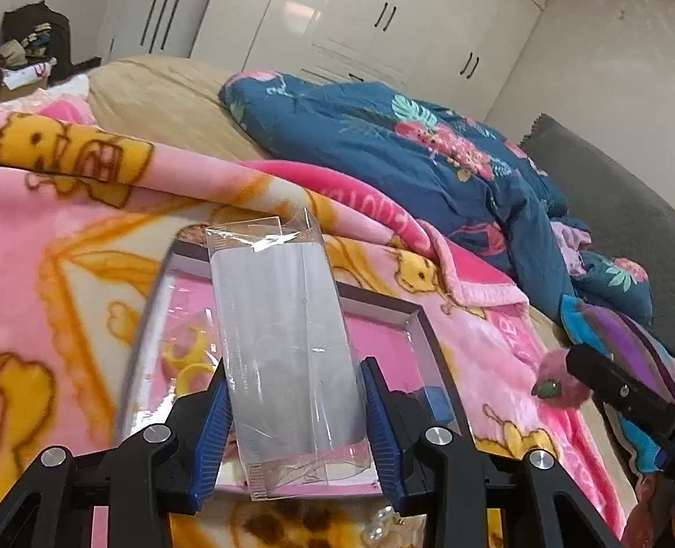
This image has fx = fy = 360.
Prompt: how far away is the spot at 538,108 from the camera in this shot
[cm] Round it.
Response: 223 centimeters

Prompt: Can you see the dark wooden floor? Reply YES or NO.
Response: NO

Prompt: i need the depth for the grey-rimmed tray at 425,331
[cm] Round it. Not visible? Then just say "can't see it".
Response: 42 centimeters

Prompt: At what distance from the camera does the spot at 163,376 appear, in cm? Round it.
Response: 25 centimeters

